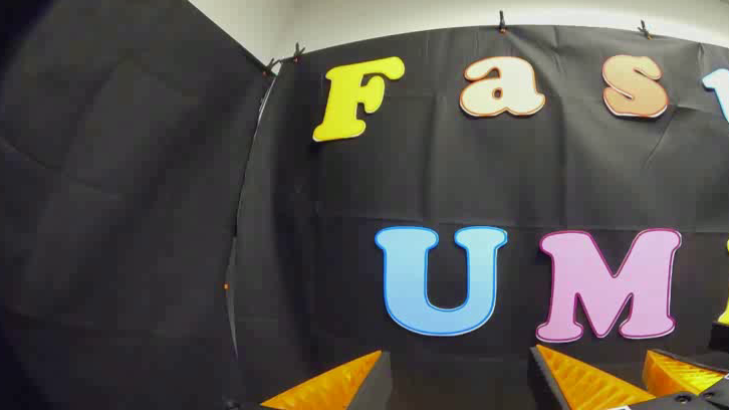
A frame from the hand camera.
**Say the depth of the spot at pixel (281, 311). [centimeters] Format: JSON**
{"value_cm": 94.1}

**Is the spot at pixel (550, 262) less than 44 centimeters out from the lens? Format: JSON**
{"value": false}

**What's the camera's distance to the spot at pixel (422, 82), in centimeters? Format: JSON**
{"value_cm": 91.7}

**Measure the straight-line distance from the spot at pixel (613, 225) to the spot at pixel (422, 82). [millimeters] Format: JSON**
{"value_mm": 720}

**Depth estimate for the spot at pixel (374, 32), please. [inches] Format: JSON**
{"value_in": 47.5}

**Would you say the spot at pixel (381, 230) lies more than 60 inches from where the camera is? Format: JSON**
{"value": false}

